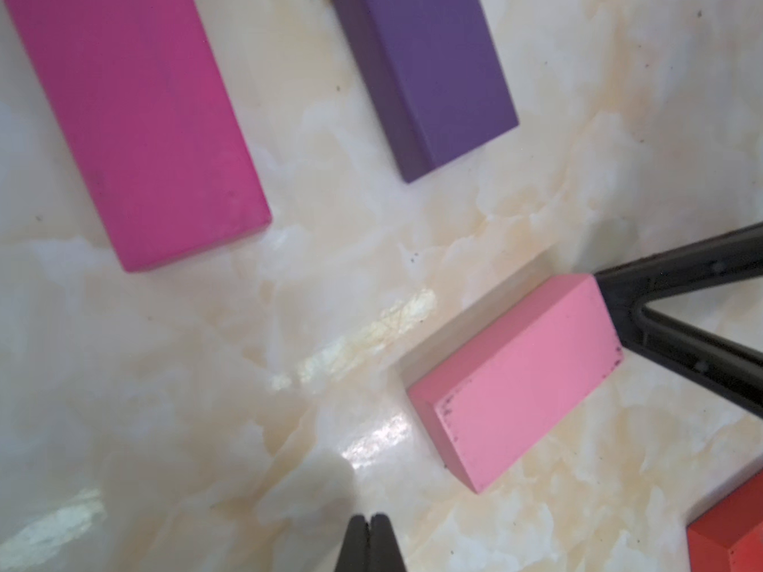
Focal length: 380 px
Prompt: How far across, left or right, is the red block located at 753,539 from the jaws?
Response: right: 0.147 meters

Prompt: How far ahead of the fingertips, along the approach axis, is the purple bar located at 427,77?
Response: 0.037 meters

Prompt: In the direction the gripper is pointing, how far off is the magenta bar located at 136,117?
Response: 0.013 meters

Prompt: State whether the purple bar located at 427,77 appears left or right of the gripper.
Response: right

Prompt: From where this photo was taken, how far away is the pink block located at 516,381?
Response: 0.097 meters

Prompt: What lateral and vertical jog brings the TCP onto the line toward the magenta bar located at 136,117?
Response: left: 0.041 meters and up: 0.088 meters

Prompt: What distance along the pointing axis separates the jaws from the red block located at 753,539?
Response: 0.033 meters

Prompt: Is the purple bar located at 427,77 higher or lower than the gripper's aim point in the wrist camera, and by what distance?
Response: up: 0.095 meters

